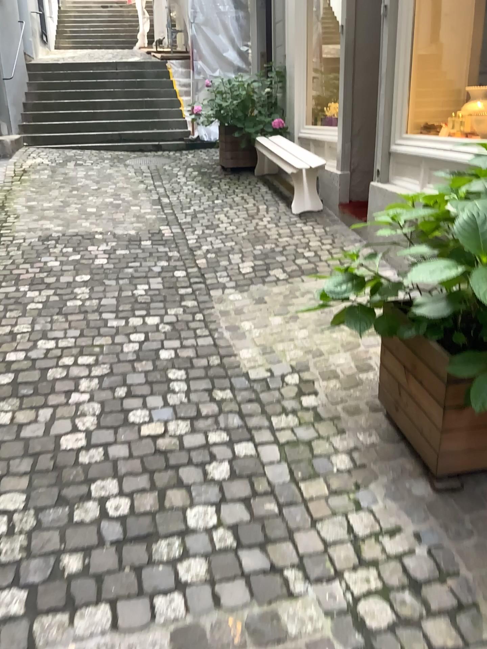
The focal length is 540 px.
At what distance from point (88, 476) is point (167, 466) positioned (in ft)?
0.96

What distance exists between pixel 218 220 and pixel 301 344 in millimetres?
2323

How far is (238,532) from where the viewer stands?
5.97ft

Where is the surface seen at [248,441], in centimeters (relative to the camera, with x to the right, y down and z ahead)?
(3, 52, 226)

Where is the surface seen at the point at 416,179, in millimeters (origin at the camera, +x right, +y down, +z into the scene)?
(1136, -899, 3555)

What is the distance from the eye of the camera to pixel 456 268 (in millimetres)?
1408

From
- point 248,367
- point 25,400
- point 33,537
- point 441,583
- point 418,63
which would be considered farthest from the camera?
point 418,63

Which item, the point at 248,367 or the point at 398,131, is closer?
the point at 248,367

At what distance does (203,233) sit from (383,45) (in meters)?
1.96

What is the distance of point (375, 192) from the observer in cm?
398

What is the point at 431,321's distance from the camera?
1.78 meters

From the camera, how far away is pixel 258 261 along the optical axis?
4.05m

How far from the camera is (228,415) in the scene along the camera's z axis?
242 cm

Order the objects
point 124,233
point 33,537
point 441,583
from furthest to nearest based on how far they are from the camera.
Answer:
point 124,233 → point 33,537 → point 441,583

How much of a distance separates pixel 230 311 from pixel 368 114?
6.04 ft

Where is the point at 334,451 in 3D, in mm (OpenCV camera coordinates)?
(371, 537, 2180)

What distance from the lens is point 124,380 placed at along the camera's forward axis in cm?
264

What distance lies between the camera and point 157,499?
1.94 metres

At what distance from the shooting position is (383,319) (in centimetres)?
207

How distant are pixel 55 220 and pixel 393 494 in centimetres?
388

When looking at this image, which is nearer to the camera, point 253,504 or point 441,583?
point 441,583

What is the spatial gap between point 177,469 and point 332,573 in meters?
0.70

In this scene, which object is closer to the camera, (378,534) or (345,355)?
(378,534)
